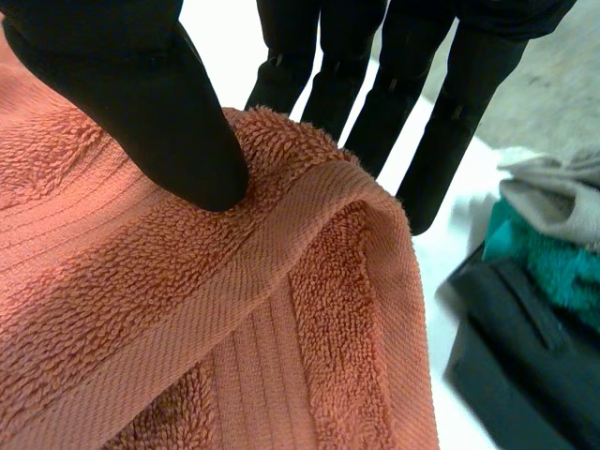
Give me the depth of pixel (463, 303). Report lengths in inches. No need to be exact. 9 in.
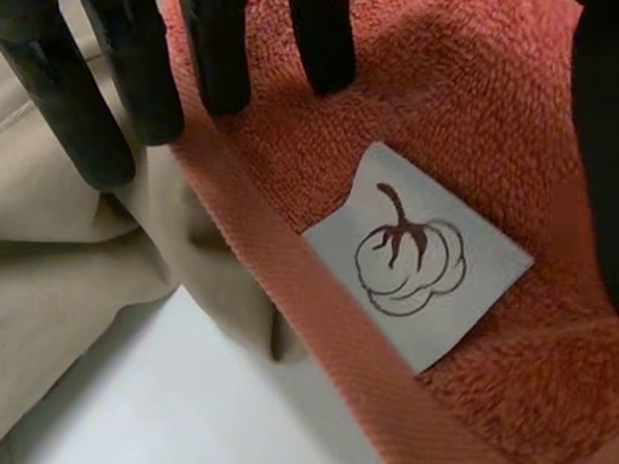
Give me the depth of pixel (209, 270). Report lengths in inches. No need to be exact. 7 in.
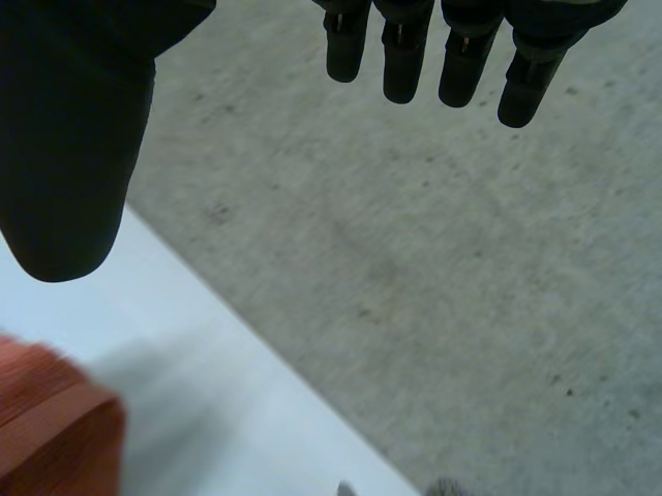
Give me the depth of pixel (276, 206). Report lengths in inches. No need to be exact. 19 in.
